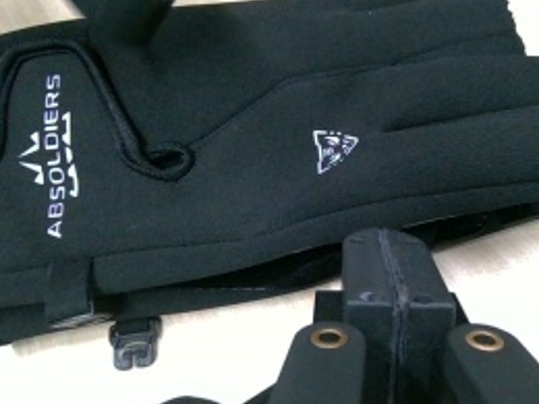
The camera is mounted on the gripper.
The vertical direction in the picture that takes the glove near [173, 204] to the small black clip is down.
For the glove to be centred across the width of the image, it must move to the right.
